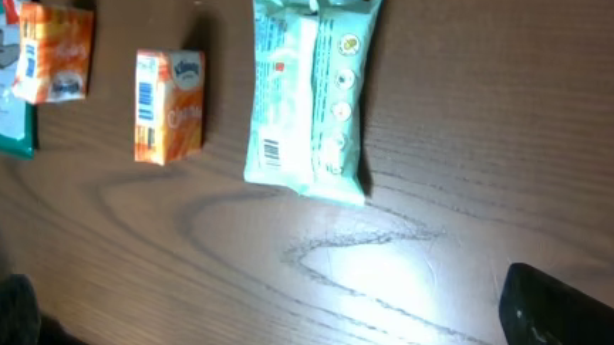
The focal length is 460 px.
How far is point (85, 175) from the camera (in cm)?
41.0
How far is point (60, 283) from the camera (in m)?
0.452
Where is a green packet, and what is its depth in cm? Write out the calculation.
Location: (313, 29)
Edge pixels: (255, 93), (358, 97)
Size in pixels = sqrt((358 - 255)**2 + (97 - 93)**2) = 103 px
Real size ~ 6.5 cm
Depth = focal length * real size / size in pixels = 460 * 6.5 / 103 = 29.0 cm
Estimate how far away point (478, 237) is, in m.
0.271
